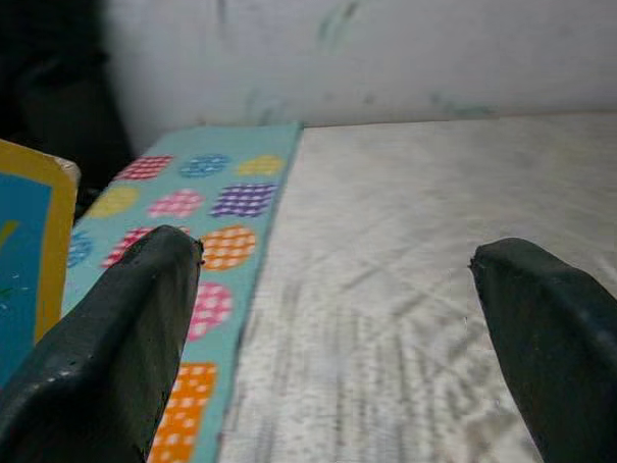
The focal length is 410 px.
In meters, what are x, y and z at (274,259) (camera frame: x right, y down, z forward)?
(-0.060, 0.049, 0.729)

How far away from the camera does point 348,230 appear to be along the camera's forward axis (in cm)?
77.9

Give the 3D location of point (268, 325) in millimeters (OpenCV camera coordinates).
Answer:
(-58, 136, 601)

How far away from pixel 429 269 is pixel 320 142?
0.576 meters

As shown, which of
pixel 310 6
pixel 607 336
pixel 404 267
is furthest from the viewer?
pixel 310 6

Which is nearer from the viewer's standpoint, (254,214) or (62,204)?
(62,204)

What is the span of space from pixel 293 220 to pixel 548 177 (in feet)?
1.764

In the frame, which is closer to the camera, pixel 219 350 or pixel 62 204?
pixel 62 204

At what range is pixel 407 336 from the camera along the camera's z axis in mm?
563

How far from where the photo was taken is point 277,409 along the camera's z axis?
49.1cm

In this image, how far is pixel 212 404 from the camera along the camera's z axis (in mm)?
502

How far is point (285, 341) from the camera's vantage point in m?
0.575

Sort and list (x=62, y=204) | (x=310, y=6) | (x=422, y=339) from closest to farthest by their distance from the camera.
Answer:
(x=62, y=204), (x=422, y=339), (x=310, y=6)

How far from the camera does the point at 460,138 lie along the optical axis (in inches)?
42.11

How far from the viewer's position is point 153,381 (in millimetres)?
73

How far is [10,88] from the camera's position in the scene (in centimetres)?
89.1

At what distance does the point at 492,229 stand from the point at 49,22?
1.038 metres

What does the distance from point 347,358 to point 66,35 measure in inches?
38.88

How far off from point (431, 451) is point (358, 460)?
0.253 feet

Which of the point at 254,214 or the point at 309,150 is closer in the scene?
the point at 254,214

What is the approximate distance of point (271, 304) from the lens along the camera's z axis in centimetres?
63.8

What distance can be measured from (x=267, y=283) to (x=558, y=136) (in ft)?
2.705

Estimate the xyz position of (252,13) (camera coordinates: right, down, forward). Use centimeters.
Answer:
(-15.0, -58.1, 110.8)
